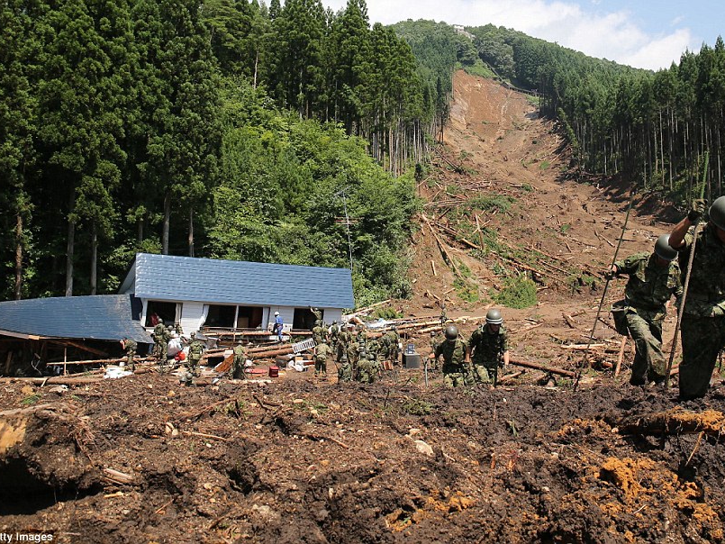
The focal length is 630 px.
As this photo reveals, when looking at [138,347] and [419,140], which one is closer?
[138,347]

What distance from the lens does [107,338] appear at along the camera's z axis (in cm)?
1832

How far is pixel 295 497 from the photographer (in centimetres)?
600

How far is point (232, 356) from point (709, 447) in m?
13.2

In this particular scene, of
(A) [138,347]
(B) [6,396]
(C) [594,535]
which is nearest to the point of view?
(C) [594,535]

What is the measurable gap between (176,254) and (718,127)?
4208cm

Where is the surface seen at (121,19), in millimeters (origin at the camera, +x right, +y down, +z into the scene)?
(-9677, -10137, 25733)

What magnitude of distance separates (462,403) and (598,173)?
6978 cm

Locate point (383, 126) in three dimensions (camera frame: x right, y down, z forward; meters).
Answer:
(1.63, -11.39, 49.69)

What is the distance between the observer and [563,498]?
5.48m

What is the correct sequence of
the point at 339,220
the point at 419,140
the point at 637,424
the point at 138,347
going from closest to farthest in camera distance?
the point at 637,424, the point at 138,347, the point at 339,220, the point at 419,140

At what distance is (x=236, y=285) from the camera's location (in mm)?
23113

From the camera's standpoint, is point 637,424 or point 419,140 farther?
point 419,140

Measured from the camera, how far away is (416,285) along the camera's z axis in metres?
31.2

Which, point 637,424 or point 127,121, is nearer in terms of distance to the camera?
point 637,424

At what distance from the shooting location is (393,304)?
2829cm

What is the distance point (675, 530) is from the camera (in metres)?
4.94

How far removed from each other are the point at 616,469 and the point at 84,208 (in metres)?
22.7

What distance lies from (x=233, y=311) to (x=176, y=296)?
269 centimetres

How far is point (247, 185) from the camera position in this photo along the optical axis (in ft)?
107

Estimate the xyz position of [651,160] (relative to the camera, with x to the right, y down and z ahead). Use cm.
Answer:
(2908, -1119, 6310)

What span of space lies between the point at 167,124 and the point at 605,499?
24.6 m

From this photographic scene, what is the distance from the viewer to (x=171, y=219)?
2830 cm
